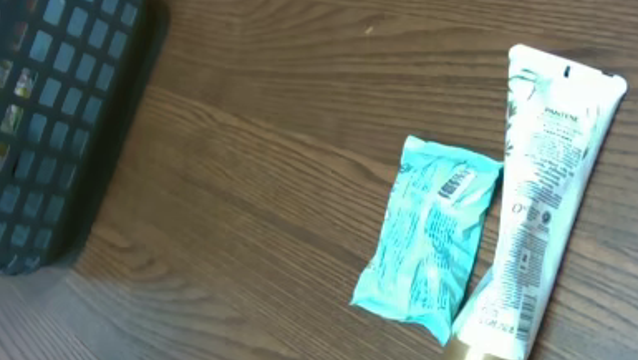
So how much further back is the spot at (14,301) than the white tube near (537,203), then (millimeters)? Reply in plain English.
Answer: Close to 391 millimetres.
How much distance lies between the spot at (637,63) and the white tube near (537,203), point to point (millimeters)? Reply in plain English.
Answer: Straight line: 119 millimetres.
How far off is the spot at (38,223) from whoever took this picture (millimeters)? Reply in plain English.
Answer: It's 572 millimetres away.
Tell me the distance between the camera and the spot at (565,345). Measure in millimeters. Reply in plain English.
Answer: That's 303 millimetres.
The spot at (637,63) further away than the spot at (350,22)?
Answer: no
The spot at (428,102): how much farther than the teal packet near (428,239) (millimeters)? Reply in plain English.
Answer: About 66 millimetres.
